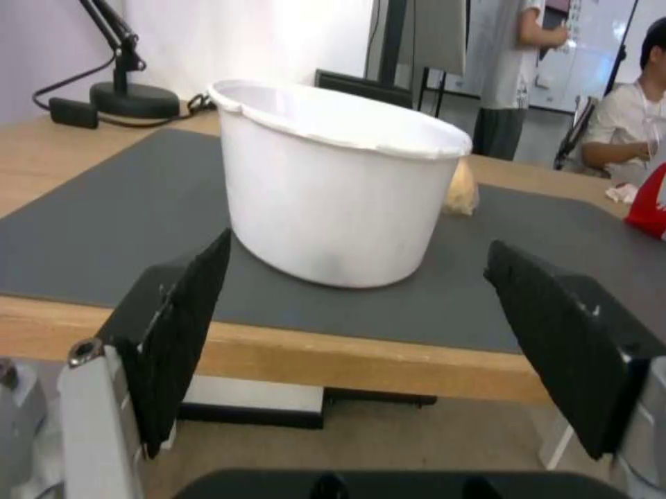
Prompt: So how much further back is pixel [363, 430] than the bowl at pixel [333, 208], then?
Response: 94.2 cm

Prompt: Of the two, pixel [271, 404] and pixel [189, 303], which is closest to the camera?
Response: Pixel [189, 303]

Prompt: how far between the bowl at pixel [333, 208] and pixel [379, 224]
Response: 3.4 cm

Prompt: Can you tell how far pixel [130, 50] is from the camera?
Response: 58.6 cm

